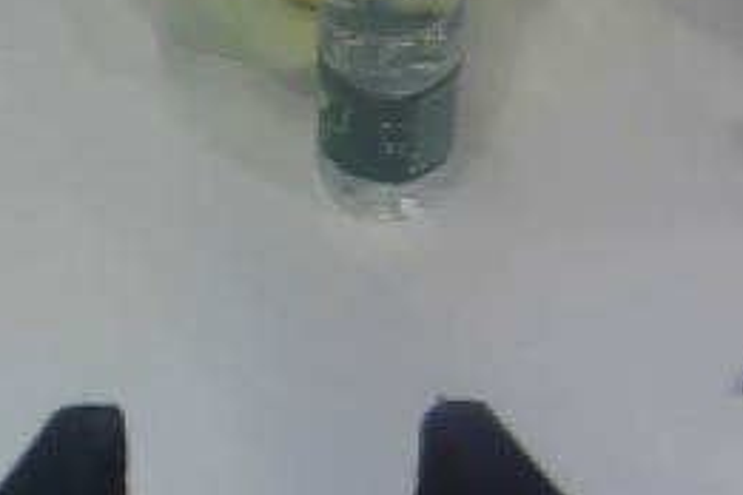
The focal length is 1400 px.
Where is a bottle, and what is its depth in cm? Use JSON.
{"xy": [391, 12], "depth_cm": 53.2}
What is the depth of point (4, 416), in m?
0.546
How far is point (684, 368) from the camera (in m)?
0.551
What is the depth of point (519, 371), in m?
0.552
